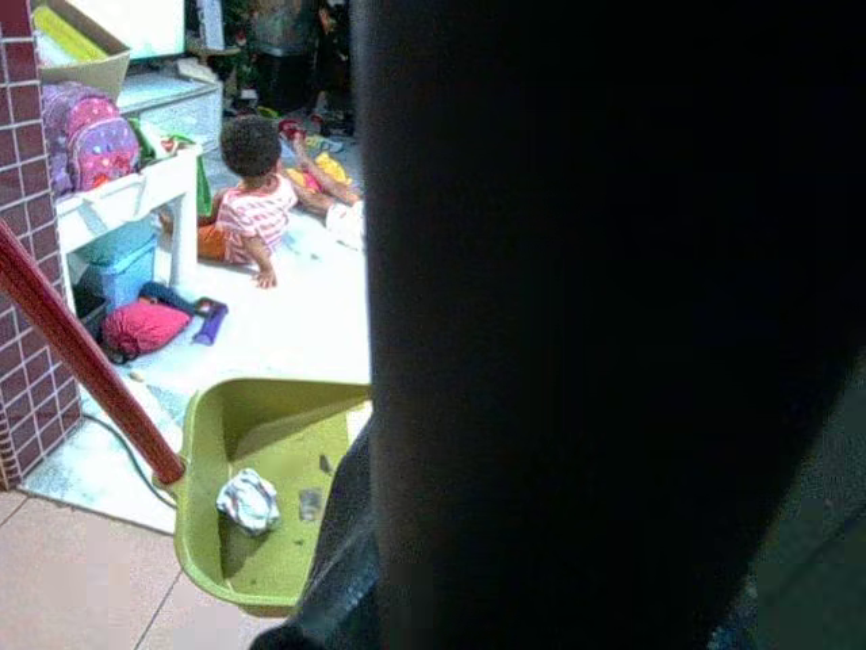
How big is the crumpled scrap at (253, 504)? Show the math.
Real size ~ 6.2 cm
Opposite edges: (227, 482), (276, 523)
Size in pixels = sqrt((276 - 227)**2 + (523 - 482)**2) = 64 px
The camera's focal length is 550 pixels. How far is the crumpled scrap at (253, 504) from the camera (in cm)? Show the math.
Distance = focal length * real size / size in pixels = 550 * 6.2 / 64 = 53.3 cm
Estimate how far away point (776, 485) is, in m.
0.06
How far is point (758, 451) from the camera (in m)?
0.06
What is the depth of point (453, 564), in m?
0.07
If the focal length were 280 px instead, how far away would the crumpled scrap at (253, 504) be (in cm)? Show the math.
Distance = focal length * real size / size in pixels = 280 * 6.2 / 64 = 27.1 cm
